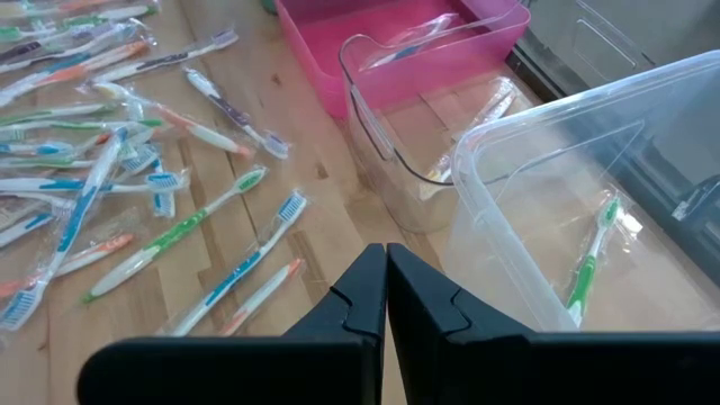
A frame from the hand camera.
> Please report the distance between the lens and the spot at pixel 338,88.
14.2 inches
> Please report the distance between the lens and the spot at pixel 20,135.
14.8 inches
> Please report the distance between the lens and the spot at pixel 109,165.
13.9 inches
> Please report the distance between the lens and the spot at pixel 124,97.
16.0 inches
> Please report the distance between the lens and the spot at pixel 159,47.
18.0 inches
> Please report the distance between the lens and the spot at pixel 20,233.
12.7 inches
> What's the range from the camera to the spot at pixel 132,334?
11.4 inches
